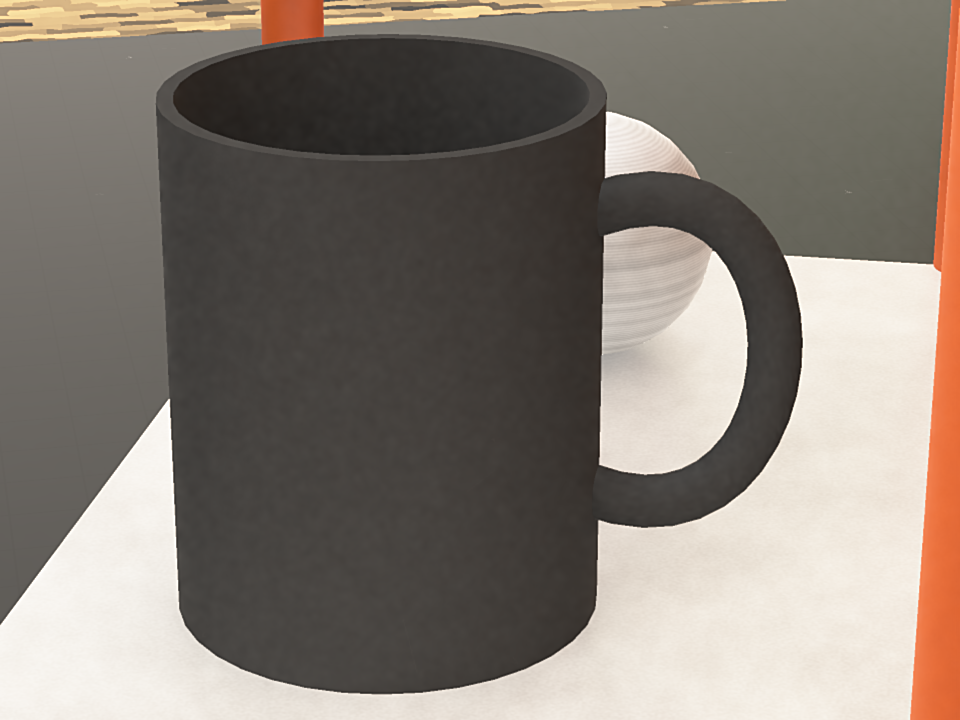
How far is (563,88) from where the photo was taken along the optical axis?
0.492 meters

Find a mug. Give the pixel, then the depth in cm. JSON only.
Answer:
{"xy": [416, 355], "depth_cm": 45.1}

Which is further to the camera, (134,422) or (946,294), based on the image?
(134,422)

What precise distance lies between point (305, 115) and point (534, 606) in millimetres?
106

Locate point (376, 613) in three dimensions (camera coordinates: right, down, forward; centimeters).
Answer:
(-1.8, 4.5, 46.9)

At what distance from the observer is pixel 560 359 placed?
0.468m

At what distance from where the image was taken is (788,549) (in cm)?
53.0

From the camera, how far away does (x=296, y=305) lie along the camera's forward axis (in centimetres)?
45.0

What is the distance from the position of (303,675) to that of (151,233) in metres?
0.273

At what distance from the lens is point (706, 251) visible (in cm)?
61.1

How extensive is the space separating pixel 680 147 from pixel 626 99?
53mm

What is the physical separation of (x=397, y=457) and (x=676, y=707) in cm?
6.8

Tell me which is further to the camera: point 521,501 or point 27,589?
point 27,589

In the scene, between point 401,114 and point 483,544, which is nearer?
point 483,544

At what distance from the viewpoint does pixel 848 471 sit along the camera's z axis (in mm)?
565

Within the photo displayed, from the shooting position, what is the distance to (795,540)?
53.4 cm

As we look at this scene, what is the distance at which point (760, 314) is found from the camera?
1.552 ft

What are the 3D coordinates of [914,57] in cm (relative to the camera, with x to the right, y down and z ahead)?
(14.6, -10.2, 89.4)
